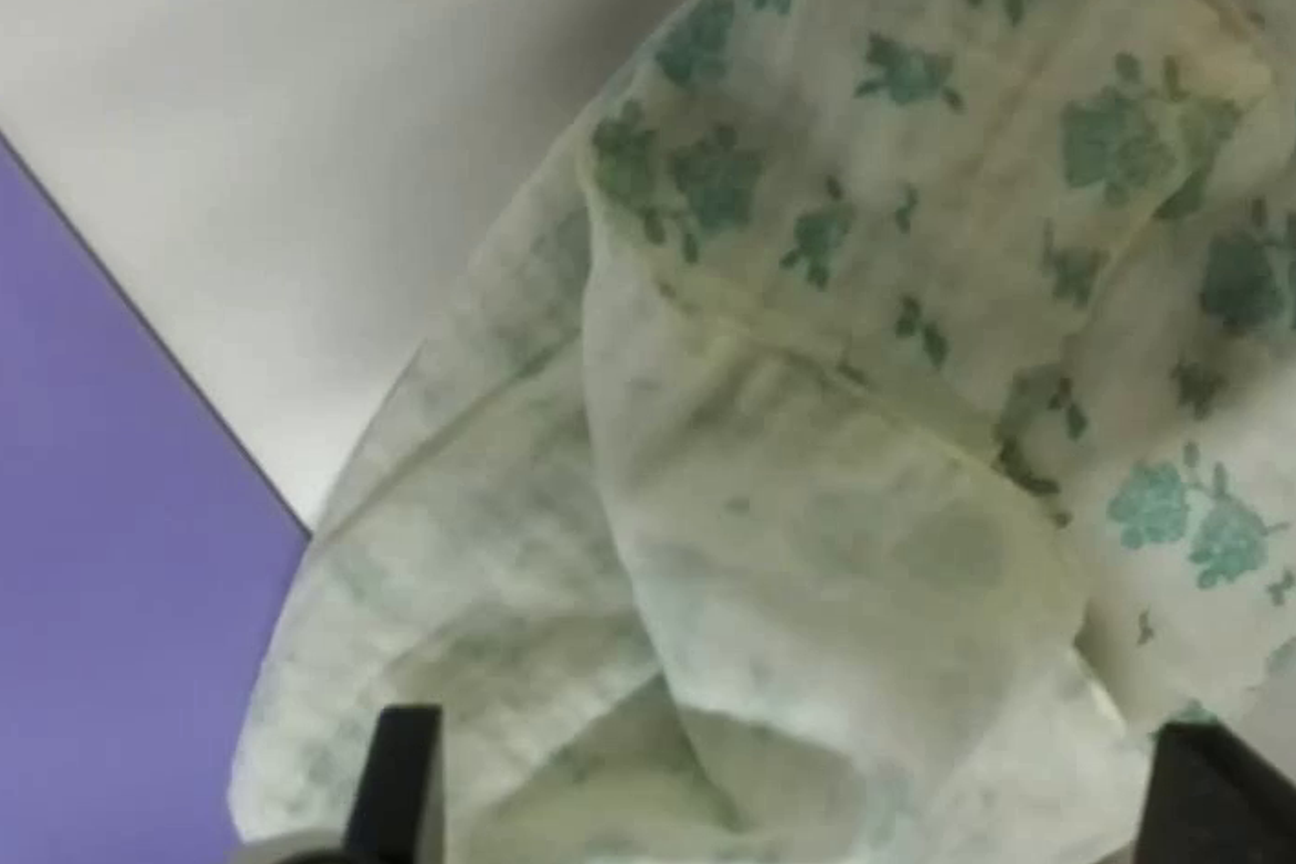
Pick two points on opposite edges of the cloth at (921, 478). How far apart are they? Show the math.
True span ≈ 14.8 cm
Opposite edges: (492, 231), (1264, 677)
Span in pixels = sqrt((1264 - 492)^2 + (677 - 231)^2) = 892 px
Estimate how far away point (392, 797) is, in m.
0.133
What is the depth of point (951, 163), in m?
0.176
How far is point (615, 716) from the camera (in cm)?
19.6
